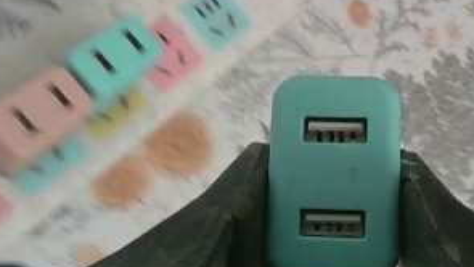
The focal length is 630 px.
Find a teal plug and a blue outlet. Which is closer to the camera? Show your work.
Teal plug: at (336, 127), depth ≈ 12.9 cm
Blue outlet: at (211, 12), depth ≈ 37.1 cm
Depths: 12.9 < 37.1
Closer: teal plug
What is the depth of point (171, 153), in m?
0.363
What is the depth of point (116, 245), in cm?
33.2
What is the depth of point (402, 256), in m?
0.131
